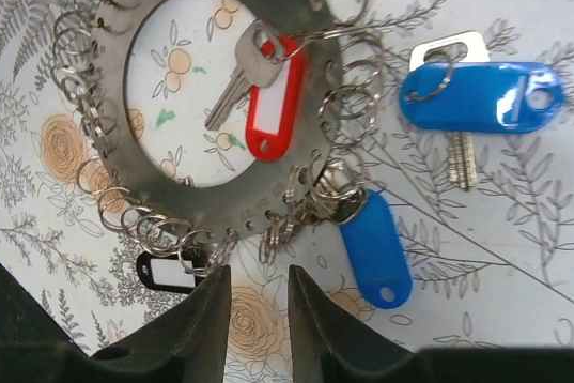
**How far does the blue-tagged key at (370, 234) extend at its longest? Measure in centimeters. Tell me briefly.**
I'd guess 4.3 cm.

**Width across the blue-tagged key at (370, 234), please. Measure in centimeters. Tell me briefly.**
2.1 cm, roughly.

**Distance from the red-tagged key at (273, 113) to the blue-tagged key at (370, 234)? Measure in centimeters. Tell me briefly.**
That's roughly 6.2 cm.

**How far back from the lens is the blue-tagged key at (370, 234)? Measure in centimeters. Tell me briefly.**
Depth: 16.4 cm.

